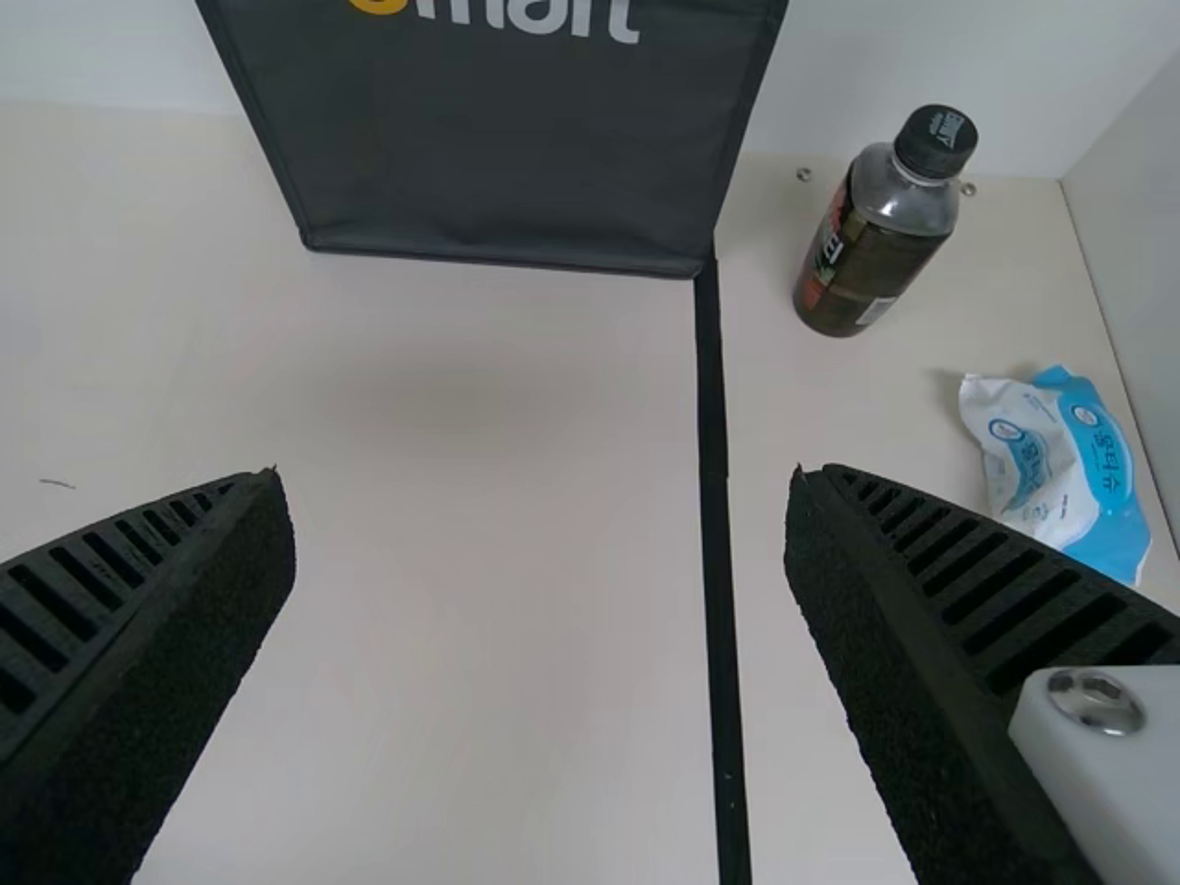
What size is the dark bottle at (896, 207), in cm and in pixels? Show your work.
Physical size ≈ 16.5 cm
Endpoints: (829, 334), (950, 107)
Size in pixels = √((950 - 829)² + (334 - 107)²) = 257 px
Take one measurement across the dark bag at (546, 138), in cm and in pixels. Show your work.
Physical size ≈ 29.0 cm
Endpoints: (259, 138), (740, 138)
Size in pixels = 740 - 259 = 481 px
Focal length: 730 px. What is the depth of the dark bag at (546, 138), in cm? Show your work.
Depth = focal length · physical size / size in pixels = 730 · 29.0 / 481 = 44.0 cm
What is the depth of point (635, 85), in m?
0.398
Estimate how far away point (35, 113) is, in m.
0.563
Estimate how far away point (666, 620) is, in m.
0.432
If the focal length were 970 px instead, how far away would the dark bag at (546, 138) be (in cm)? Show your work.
Depth = focal length · physical size / size in pixels = 970 · 29.0 / 481 = 58.5 cm
